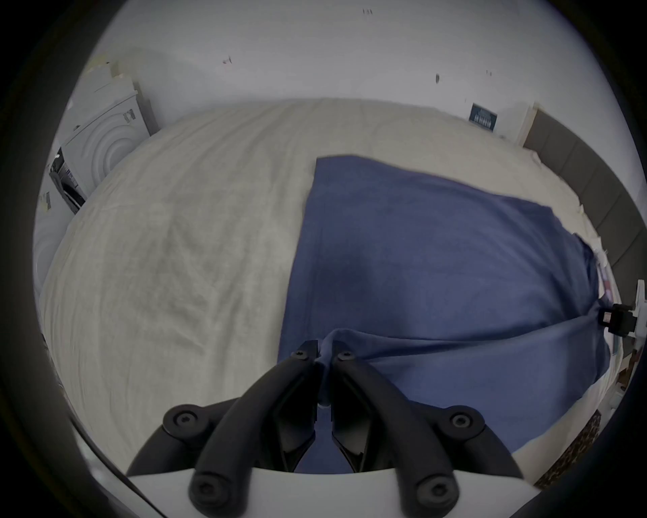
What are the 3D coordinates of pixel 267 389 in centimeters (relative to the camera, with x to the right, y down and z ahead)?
(-2.2, 5.0, 6.1)

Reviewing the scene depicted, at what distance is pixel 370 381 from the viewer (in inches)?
2.64

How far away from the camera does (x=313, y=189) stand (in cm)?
20.7

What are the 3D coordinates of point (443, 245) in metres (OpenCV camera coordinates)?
(0.120, -0.014, 0.167)

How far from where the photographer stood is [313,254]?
16.1 cm

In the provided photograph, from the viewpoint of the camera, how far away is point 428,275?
0.150m

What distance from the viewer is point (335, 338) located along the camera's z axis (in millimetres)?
121

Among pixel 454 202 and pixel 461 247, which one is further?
pixel 454 202

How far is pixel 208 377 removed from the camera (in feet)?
0.347

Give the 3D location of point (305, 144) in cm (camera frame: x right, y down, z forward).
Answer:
(-3.0, -18.9, 27.7)

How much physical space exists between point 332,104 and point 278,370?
27.81 inches

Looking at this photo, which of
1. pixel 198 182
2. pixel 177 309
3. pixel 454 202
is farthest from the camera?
pixel 198 182

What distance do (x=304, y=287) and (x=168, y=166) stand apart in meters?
0.410

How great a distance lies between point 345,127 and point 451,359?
417 mm

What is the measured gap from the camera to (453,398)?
0.096 metres

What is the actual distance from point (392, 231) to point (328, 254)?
68 millimetres

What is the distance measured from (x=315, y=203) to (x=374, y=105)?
23.16 inches

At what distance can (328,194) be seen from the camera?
202 millimetres

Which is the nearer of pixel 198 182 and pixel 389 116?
pixel 198 182

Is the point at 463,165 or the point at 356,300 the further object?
the point at 463,165

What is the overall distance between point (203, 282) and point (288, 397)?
132 millimetres

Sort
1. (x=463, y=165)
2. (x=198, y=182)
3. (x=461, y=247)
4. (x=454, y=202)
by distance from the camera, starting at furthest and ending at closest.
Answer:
(x=463, y=165), (x=198, y=182), (x=454, y=202), (x=461, y=247)

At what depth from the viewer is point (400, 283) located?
0.146 meters
